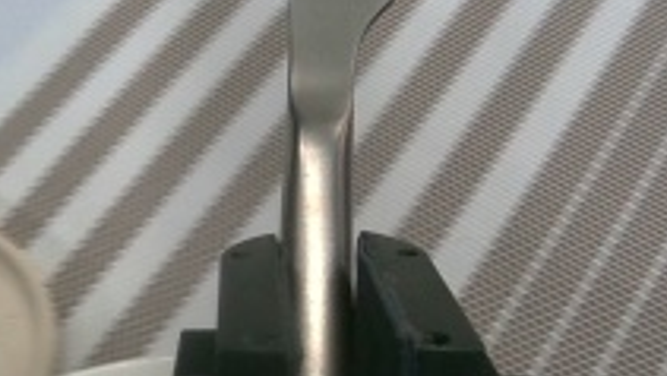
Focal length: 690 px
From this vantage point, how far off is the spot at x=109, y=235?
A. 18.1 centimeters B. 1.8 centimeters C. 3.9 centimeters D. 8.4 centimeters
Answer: A
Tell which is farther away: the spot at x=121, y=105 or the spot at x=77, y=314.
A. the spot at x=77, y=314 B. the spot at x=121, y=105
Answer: B
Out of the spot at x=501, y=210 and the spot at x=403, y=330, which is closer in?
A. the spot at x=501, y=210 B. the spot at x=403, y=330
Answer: B
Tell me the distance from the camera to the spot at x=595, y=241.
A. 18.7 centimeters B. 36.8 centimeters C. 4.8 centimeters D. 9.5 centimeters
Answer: A
